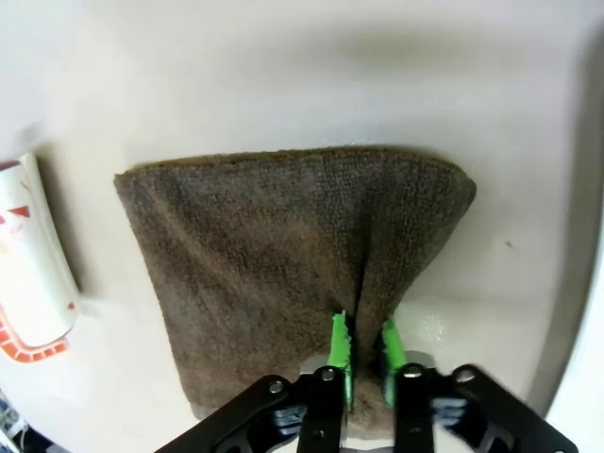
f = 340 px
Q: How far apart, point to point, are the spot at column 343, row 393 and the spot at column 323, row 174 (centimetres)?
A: That's roughly 7.8 cm.
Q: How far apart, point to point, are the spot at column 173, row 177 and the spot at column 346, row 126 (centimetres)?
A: That's roughly 7.8 cm.
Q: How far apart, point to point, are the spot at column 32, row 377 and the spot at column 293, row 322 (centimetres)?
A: That's roughly 38.8 cm.
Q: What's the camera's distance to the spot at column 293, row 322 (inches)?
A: Estimated at 6.2 in.
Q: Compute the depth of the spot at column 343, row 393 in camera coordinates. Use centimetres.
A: Close to 9.4 cm.
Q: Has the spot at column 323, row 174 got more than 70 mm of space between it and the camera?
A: Yep
